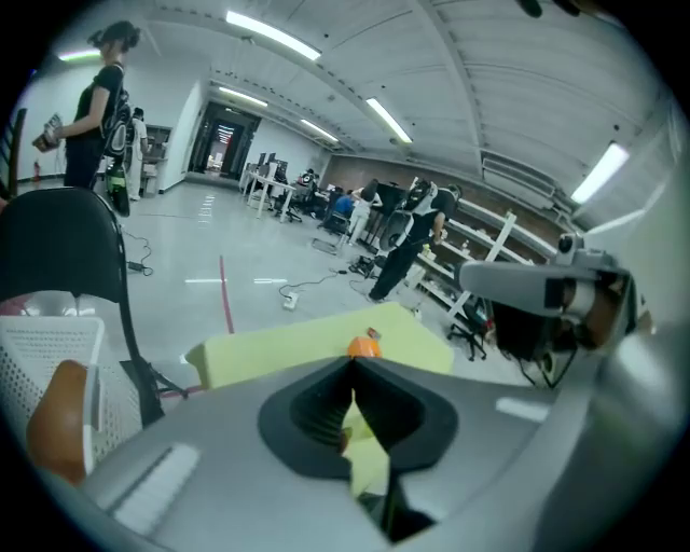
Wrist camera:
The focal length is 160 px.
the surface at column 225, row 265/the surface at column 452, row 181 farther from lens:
the surface at column 452, row 181
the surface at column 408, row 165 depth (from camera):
3.67 m
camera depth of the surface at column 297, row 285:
1.51 m
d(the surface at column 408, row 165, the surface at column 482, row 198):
2.09 m
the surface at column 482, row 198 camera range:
2.58 m
